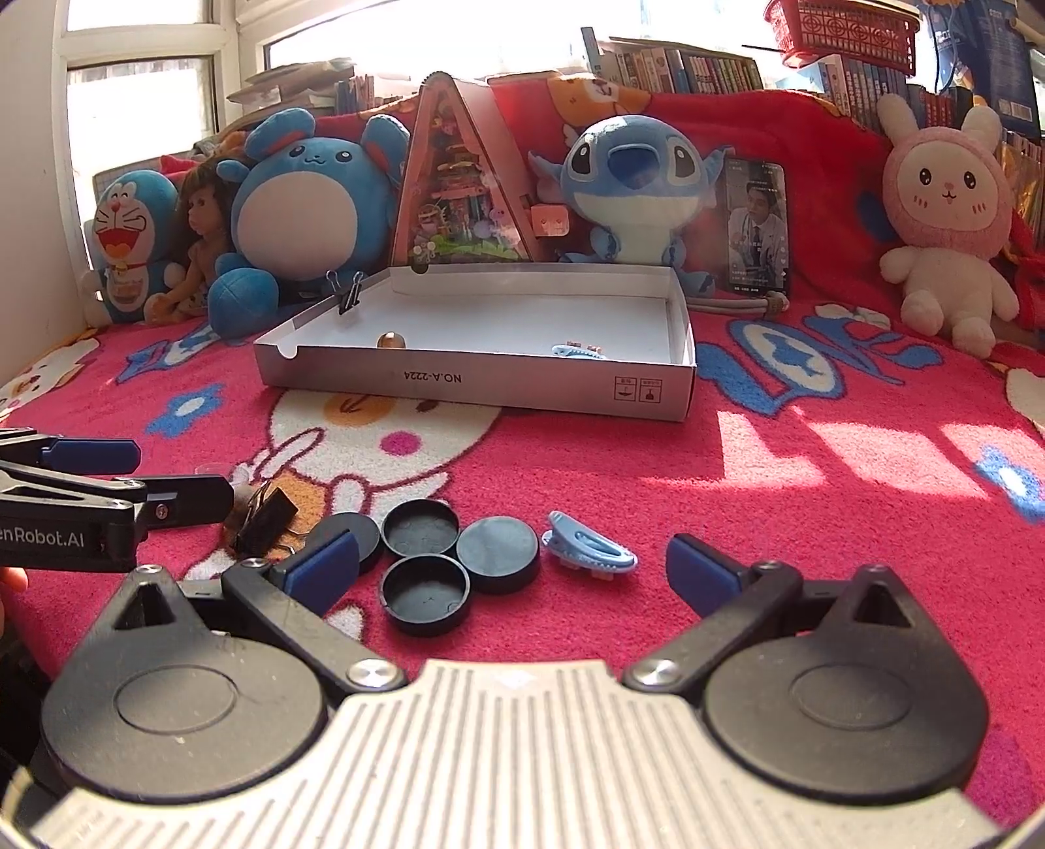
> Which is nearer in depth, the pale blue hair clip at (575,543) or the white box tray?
The pale blue hair clip.
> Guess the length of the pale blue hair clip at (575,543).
About 34 millimeters.
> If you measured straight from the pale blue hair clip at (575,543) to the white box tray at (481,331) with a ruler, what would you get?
About 250 millimeters.
